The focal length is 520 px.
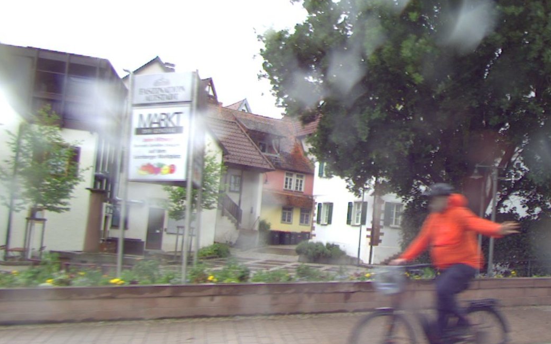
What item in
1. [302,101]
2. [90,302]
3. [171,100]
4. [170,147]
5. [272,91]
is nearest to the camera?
[90,302]

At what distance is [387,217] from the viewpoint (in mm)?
28704

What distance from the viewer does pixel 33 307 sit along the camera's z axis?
25.1 feet

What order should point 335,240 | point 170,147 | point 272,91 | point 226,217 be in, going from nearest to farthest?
1. point 170,147
2. point 272,91
3. point 335,240
4. point 226,217

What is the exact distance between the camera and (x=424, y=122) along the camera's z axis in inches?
475

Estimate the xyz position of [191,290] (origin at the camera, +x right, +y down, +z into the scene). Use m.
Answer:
(-1.22, 1.69, 7.91)

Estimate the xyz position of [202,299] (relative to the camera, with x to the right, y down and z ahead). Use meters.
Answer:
(-1.07, 1.83, 7.96)

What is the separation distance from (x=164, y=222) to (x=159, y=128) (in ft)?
72.5

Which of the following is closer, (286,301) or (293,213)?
(286,301)

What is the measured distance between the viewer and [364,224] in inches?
1144

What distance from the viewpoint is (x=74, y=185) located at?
24308mm

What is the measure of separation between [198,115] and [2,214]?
55.8 feet

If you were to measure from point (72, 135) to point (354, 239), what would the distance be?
15013mm

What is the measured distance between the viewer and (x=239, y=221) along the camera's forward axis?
1451 inches

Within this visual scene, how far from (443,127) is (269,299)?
26.1ft

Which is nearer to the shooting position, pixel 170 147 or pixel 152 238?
pixel 170 147

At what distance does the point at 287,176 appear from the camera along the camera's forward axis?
43.1 m

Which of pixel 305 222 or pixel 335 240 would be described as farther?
pixel 305 222

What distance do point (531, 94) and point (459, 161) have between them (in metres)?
3.47

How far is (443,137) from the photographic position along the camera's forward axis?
44.6 feet

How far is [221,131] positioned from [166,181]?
26.5 m

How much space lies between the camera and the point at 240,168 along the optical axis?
36.4 m

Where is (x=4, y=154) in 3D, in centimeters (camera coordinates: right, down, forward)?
(-1116, -64, 2418)
